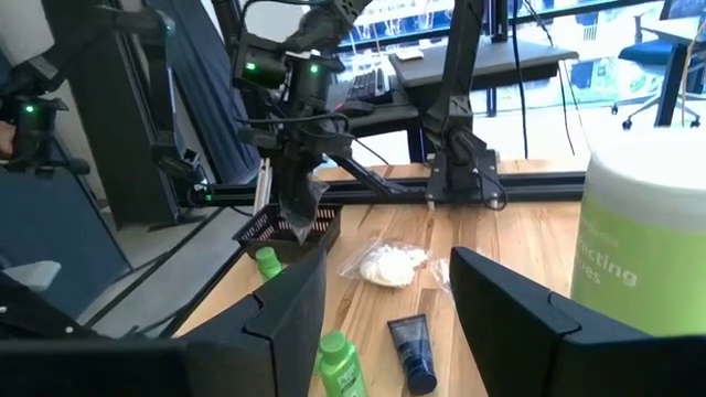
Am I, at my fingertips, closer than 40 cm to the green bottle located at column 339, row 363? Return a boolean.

true

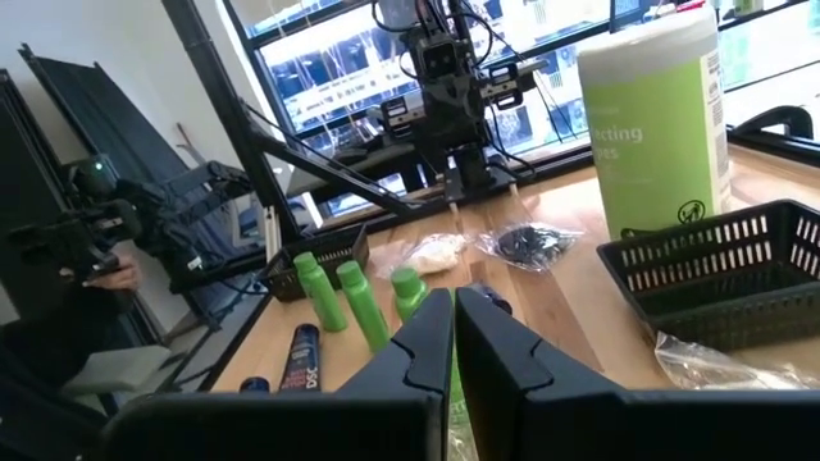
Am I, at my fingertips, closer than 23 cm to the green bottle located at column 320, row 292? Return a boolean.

false

